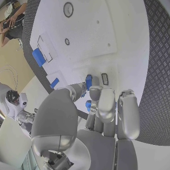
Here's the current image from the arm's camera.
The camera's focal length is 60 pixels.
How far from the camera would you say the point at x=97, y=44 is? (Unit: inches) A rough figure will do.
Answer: approximately 4in
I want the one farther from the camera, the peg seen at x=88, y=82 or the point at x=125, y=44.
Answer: the peg seen at x=88, y=82
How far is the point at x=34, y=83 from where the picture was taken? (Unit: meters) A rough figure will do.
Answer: approximately 1.16m
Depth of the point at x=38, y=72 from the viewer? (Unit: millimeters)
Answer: approximately 383mm
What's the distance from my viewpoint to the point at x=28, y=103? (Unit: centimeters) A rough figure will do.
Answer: approximately 99cm
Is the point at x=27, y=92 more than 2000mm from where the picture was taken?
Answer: no
